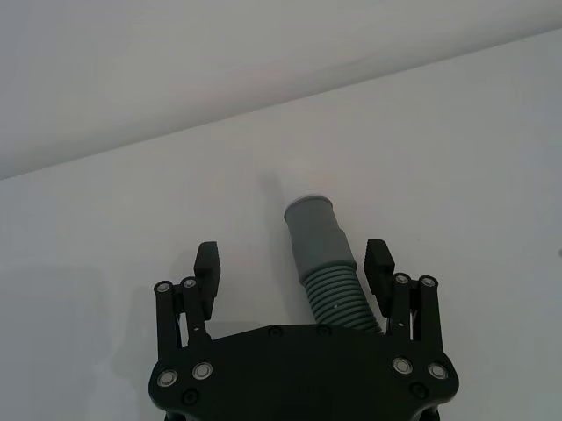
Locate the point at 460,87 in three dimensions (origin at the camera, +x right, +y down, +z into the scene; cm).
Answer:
(15.1, -10.4, 28.7)

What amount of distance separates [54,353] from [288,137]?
0.20m

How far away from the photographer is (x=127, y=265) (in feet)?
0.67

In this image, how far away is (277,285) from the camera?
19.1 centimetres

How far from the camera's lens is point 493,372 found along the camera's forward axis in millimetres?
157

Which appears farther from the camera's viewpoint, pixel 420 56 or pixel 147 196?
pixel 420 56

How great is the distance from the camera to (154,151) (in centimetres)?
26.2

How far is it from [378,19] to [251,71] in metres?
0.12

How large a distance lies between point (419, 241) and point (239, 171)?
12.5 cm

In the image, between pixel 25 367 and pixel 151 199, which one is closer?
pixel 25 367

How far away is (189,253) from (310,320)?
0.271ft

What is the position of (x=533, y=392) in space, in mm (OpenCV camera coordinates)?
(113, 81, 153)

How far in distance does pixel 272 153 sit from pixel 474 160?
5.57 inches

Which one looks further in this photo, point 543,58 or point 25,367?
point 543,58

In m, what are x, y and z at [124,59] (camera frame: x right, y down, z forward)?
(-0.112, -0.110, 0.246)

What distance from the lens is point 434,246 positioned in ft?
0.65

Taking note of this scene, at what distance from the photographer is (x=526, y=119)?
270 millimetres

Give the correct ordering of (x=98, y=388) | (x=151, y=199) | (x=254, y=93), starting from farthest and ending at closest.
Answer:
(x=254, y=93)
(x=151, y=199)
(x=98, y=388)

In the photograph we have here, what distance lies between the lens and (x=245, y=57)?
0.28 m

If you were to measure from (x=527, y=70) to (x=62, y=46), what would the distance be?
1.239 ft

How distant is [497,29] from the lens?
346mm

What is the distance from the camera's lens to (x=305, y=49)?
0.29 metres

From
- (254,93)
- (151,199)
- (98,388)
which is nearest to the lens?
(98,388)
